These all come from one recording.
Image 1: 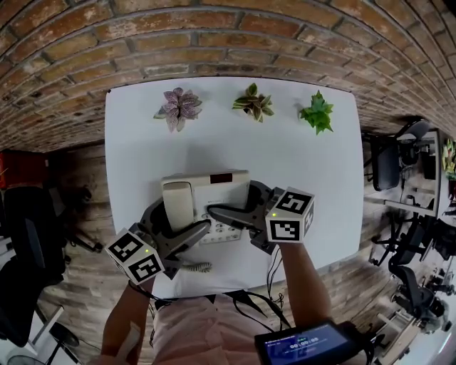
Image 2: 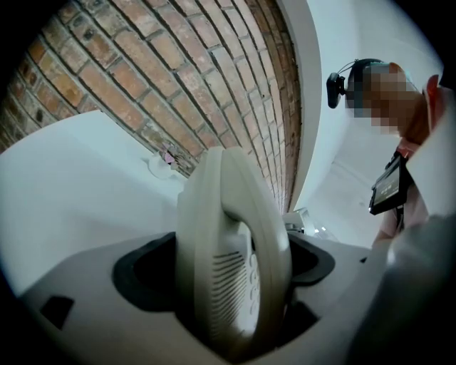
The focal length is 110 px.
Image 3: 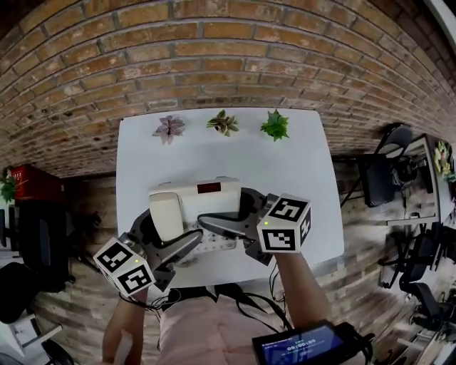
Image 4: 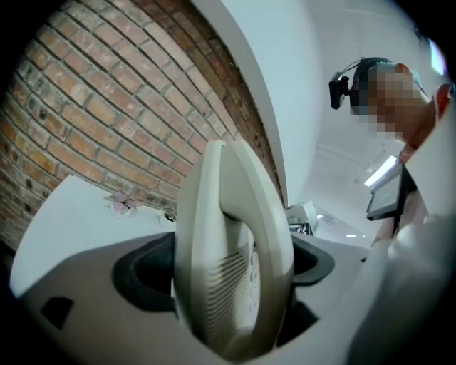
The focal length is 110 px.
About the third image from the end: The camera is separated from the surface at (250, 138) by 43.6 centimetres.
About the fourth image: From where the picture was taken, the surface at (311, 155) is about 170.8 centimetres away.
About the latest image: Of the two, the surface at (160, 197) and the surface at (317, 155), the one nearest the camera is the surface at (160, 197).
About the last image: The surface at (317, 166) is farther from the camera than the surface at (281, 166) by 183.8 centimetres.
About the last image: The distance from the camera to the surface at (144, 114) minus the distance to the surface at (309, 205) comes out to 6.4 centimetres.
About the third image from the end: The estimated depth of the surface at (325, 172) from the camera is 182.6 centimetres.
